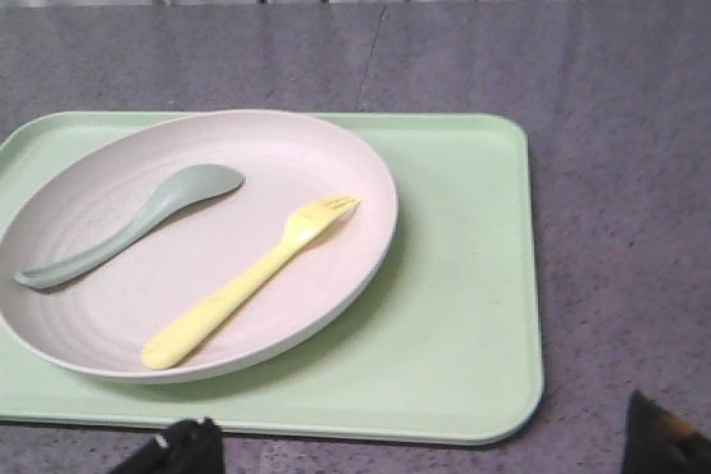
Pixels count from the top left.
Q: Were the fork at x=174, y=341 moved across to the gripper's other side, would it appear left of the gripper in the image?
A) no B) yes
A: A)
Q: With y measured upward from the image's bottom edge, which of the spoon at x=203, y=181 or the fork at x=174, y=341 comes first when sorting by y ascending?
A) the spoon B) the fork
A: B)
Q: Suppose another picture is butted against this photo's left edge. Is the fork at x=174, y=341 nearer that shared border than the opposite edge?
A) no B) yes
A: B)
Q: Want the plate at x=90, y=327 farther from the image centre? Push it from which side, right or left?
A) right B) left
A: A)
